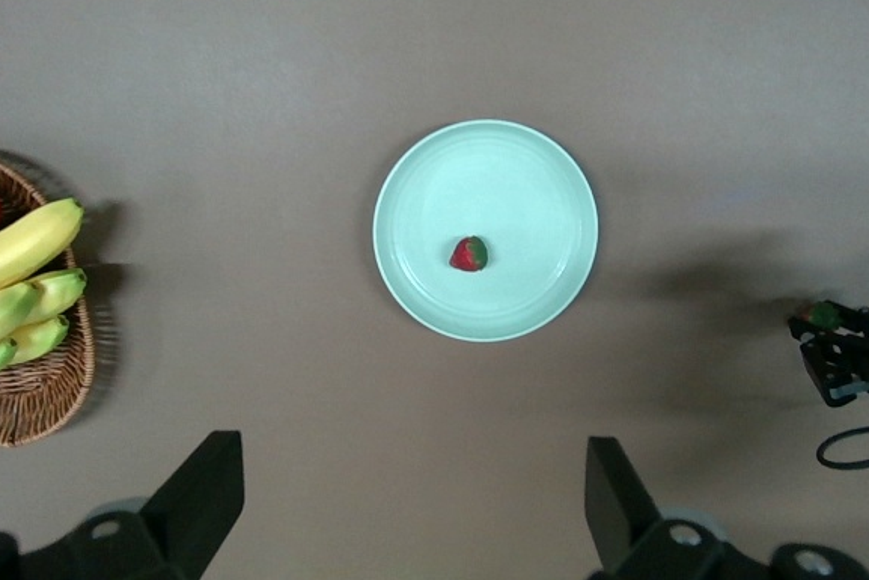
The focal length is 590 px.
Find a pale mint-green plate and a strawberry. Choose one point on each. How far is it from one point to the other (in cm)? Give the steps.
Pale mint-green plate: at (496, 181), depth ≈ 52.5 cm
Strawberry: at (469, 258), depth ≈ 51.0 cm
Offset across the image ≈ 7.3 cm
Depth offset = 52.5 − 51.0 = 1.5 cm
Total distance = √(offset across the image² + depth offset²) = √(7.3² + 1.5²) = 7.5 cm
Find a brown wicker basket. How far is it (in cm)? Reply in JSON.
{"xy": [27, 401], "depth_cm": 55.6}
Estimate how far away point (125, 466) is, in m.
0.59
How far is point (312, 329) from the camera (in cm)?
55.8
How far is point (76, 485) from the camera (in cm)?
59.0
